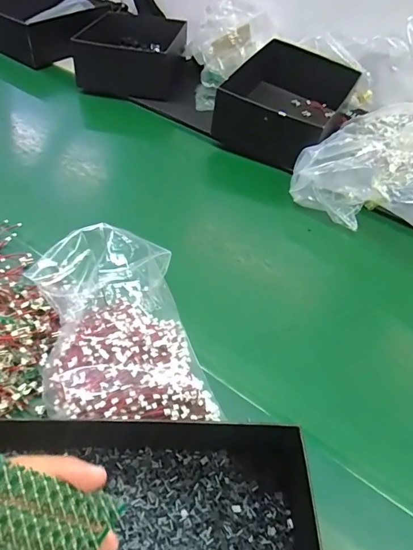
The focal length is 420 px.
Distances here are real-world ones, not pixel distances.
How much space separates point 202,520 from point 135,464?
6.4 centimetres

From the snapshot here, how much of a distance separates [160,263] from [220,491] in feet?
0.820

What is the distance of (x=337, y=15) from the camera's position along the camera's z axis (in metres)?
1.205

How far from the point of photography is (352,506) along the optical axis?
1.217ft

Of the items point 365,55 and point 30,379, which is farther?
point 365,55

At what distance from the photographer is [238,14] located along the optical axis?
2.916 feet

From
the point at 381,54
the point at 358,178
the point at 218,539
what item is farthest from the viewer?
the point at 381,54

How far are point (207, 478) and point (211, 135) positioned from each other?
1.992 ft

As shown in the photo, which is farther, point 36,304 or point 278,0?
point 278,0

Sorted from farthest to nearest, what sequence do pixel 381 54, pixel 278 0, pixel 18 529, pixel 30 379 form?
pixel 278 0
pixel 381 54
pixel 30 379
pixel 18 529

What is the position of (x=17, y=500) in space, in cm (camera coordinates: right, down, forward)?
(-9.0, 10.8, 20.1)

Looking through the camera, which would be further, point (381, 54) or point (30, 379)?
point (381, 54)

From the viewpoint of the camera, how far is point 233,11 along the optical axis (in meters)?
0.892

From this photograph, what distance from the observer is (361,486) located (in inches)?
15.06

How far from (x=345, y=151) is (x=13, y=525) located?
1.925 feet

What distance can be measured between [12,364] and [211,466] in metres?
0.215

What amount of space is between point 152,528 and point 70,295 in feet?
0.792

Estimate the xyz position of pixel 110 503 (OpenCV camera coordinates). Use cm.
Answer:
(-5.2, 12.5, 22.9)

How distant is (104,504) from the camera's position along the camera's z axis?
0.747 feet

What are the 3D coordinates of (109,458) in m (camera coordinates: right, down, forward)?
(-0.074, 0.142, 0.323)

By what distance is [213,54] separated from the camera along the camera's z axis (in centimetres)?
84.1

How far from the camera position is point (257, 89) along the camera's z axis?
2.876 ft

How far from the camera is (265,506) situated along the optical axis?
1.009 feet
